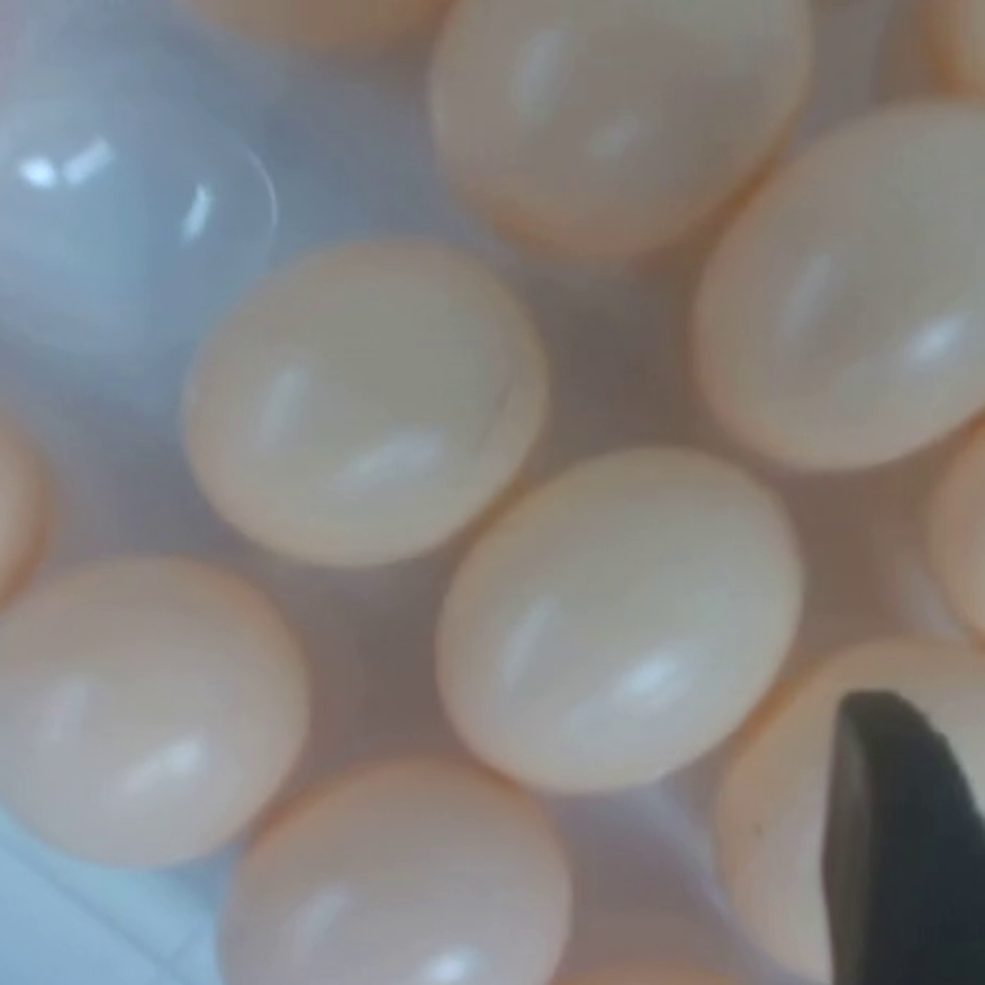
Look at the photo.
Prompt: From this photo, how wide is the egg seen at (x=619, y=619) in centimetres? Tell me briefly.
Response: 5.4 cm, roughly.

